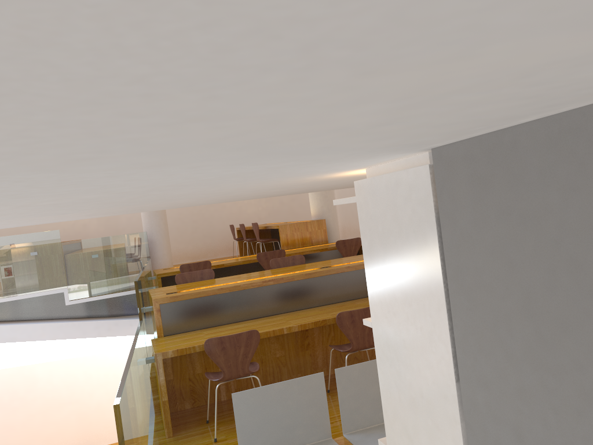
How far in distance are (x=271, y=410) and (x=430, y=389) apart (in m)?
1.48

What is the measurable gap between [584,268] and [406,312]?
509 millimetres

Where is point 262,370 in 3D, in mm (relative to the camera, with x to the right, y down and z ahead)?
(-291, 1251, 4341)

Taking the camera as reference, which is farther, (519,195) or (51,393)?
(51,393)

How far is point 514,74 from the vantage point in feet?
1.35

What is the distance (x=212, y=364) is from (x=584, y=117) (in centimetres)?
393

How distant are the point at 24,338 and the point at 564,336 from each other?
7019 mm

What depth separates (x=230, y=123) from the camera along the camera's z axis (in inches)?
18.3

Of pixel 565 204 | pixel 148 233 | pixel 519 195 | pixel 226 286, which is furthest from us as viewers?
pixel 148 233

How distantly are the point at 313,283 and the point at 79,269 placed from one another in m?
3.76

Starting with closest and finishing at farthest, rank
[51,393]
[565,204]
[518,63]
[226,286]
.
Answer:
[518,63] < [565,204] < [226,286] < [51,393]

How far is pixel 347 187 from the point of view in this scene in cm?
251

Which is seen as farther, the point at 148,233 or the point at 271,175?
the point at 148,233

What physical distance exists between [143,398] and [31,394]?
8162 millimetres

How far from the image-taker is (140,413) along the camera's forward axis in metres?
2.94

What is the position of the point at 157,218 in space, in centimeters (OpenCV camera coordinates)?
(-240, -8, 889)

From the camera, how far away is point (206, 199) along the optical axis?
1.83 m

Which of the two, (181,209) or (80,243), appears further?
(181,209)

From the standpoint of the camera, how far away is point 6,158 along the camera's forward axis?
495mm

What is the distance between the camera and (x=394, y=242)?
3.83ft

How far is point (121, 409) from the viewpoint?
2191mm

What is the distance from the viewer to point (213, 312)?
4.27m

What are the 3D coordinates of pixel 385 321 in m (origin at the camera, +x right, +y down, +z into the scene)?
(0.22, 0.24, 1.26)
